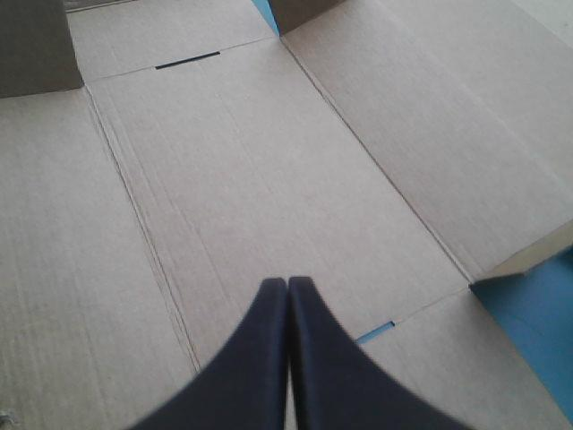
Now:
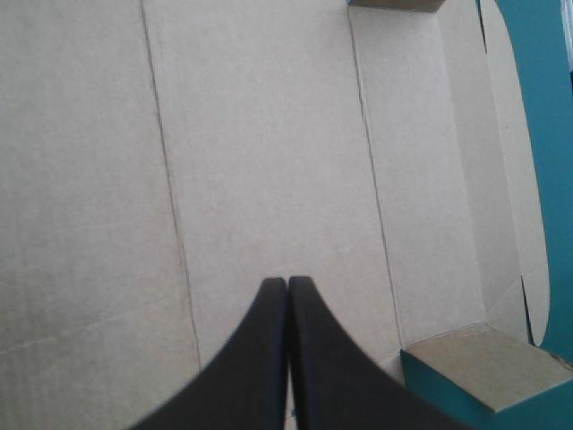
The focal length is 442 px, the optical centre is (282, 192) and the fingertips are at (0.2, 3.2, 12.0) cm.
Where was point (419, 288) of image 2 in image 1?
[463, 212]
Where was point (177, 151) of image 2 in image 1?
[138, 188]
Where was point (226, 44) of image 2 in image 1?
[167, 110]
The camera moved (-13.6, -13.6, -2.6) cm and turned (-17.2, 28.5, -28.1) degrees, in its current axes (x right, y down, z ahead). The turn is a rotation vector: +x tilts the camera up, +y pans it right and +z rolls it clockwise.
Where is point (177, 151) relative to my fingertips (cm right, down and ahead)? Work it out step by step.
Same point in image 1: (138, 188)
Lens distortion: small
Corrected for the turn = (138, 188) rotated by (17.2, -28.5, 28.1) degrees = (-132, -150)
Parallax in x = -132 − 177 = -309 px
Pixels from centre = -132 − 282 = -414 px
Depth = (focal length × move right − pixels from centre × move ahead) ÷ parallax = (442 × (-13.6) − (-414) × (-2.6)) ÷ (-309) = (-6011.2 − 1076.4) ÷ (-309) = -7087.6 ÷ (-309) = 22.9 cm
Right of the camera = (x − centre x) × depth ÷ focal length = (177 − 282) × 22.9 ÷ 442 = -5.4 cm
Down from the camera = (y − centre y) × depth ÷ focal length = (151 − 192) × 22.9 ÷ 442 = -2.1 cm
Offset = (right, down, depth) − fingertips = (-5.4, -2.1, 22.9) − (0.2, 3.2, 12.0) = (-5.6, -5.3, 10.9) cm
Between the fingers? no
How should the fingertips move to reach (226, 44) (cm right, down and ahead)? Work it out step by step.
Same point in image 1: (167, 110)
Lens distortion: small
Corrected for the turn = (167, 110) rotated by (17.2, -28.5, 28.1) degrees = (-36, -228)
Parallax in y = -228 − 44 = -272 px
Pixels from centre = -228 − 192 = -420 px
Depth = (focal length × move down − pixels from centre × move ahead) ÷ parallax = (442 × (-13.6) − (-420) × (-2.6)) ÷ (-272) = (-6011.2 − 1092) ÷ (-272) = -7103.2 ÷ (-272) = 26.1 cm
Right of the camera = (x − centre x) × depth ÷ focal length = (226 − 282) × 26.1 ÷ 442 = -3.3 cm
Down from the camera = (y − centre y) × depth ÷ focal length = (44 − 192) × 26.1 ÷ 442 = -8.7 cm
Offset = (right, down, depth) − fingertips = (-3.3, -8.7, 26.1) − (0.2, 3.2, 12.0) = (-3.5, -11.9, 14.1) cm
Between the fingers? no
